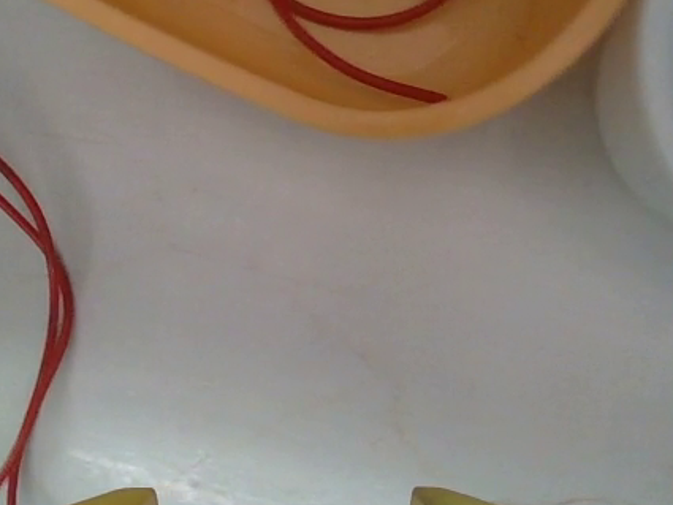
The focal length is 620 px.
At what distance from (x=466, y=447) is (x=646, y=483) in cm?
5.5

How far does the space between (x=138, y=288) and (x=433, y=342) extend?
0.321 ft

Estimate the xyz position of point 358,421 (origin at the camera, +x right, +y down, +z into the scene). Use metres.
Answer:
(0.007, 0.055, 0.201)

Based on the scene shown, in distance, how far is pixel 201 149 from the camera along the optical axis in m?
0.198

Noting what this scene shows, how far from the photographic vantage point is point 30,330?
20.7 centimetres

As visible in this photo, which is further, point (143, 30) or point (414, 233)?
point (414, 233)

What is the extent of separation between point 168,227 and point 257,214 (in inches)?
1.18

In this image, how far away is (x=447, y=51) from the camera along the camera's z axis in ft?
0.614

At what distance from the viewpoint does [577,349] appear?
0.195 metres

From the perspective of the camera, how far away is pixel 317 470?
20.3 centimetres

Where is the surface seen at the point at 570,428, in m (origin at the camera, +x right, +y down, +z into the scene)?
(0.072, 0.055, 0.196)

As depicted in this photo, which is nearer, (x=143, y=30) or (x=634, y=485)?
(x=143, y=30)

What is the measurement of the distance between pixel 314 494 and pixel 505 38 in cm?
15.2

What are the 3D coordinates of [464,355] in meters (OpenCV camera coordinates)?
(0.040, 0.032, 0.197)

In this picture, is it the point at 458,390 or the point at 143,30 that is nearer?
the point at 143,30

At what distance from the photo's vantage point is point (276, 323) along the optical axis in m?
0.201

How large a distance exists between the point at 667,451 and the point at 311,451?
0.109 meters

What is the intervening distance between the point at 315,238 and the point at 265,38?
0.062 meters

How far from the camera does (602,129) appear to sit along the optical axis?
18.1 cm

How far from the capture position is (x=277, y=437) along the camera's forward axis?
20.4 cm

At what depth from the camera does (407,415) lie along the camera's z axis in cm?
20.0
